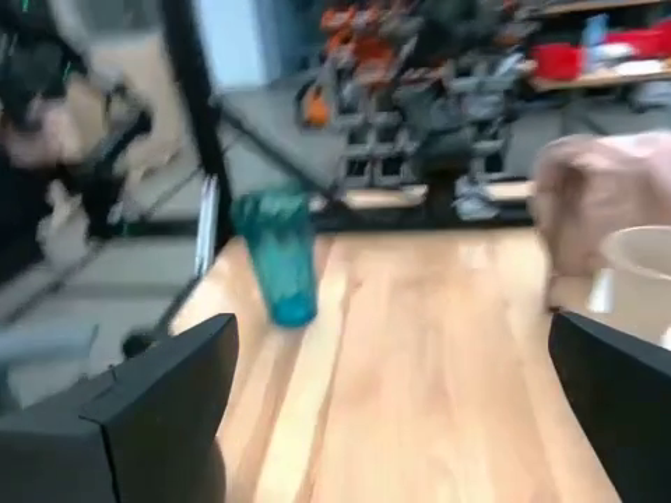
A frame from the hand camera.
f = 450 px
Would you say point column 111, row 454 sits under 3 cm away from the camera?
No.
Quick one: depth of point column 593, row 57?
201.1 cm.
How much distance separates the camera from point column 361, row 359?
48.0 cm.
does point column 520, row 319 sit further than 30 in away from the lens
No.
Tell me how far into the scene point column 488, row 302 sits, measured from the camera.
53.9 cm.
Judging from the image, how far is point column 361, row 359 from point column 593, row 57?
215.9 cm.
